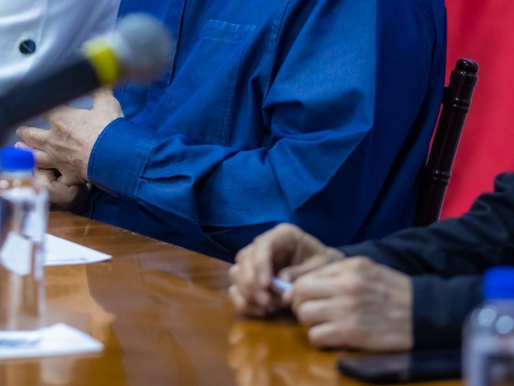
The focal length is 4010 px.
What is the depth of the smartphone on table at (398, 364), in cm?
388.7
